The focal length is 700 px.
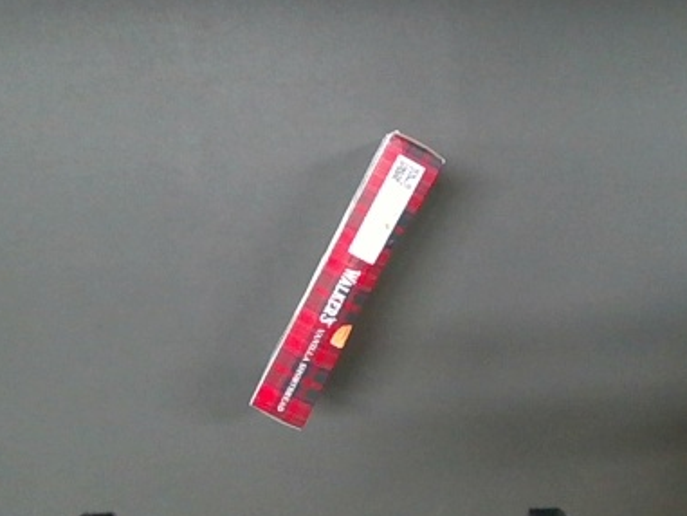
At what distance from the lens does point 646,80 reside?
54.4 cm

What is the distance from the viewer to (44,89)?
0.557 m

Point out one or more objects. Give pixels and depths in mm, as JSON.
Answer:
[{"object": "red box", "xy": [348, 282], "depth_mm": 483}]

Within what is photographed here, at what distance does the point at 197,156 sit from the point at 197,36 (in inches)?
3.55

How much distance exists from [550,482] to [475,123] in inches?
12.08

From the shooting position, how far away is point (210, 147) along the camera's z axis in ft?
1.828

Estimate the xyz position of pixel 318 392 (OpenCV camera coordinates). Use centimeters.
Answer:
(-1.8, 10.1, 52.0)

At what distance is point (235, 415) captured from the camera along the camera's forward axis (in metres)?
0.579

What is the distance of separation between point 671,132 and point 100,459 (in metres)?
0.538

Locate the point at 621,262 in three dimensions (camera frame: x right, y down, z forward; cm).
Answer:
(22.5, 0.4, 55.7)

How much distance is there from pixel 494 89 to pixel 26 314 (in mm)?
417

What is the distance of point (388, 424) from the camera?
1.891 feet

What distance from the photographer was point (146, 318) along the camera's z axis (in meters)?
0.573

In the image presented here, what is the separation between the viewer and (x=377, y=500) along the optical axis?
58.3cm

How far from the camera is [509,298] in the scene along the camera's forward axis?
0.563 m

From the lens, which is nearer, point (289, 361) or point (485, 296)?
point (289, 361)

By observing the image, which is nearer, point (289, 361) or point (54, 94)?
point (289, 361)
